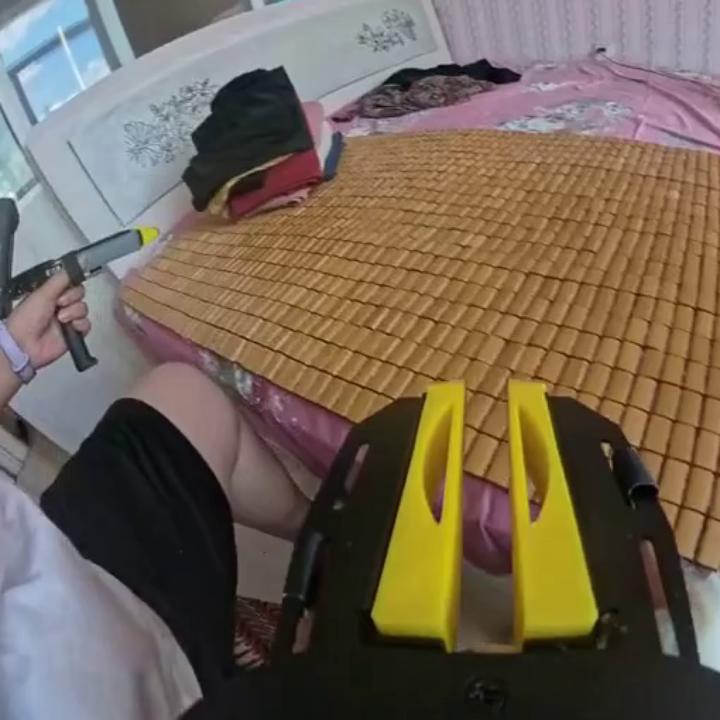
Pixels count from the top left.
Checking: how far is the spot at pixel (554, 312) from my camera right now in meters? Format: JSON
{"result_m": 0.458}
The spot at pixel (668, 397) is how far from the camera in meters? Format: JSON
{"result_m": 0.320}
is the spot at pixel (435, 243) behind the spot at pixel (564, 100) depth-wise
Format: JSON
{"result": false}
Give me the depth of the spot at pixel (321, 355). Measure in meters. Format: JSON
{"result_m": 0.574}
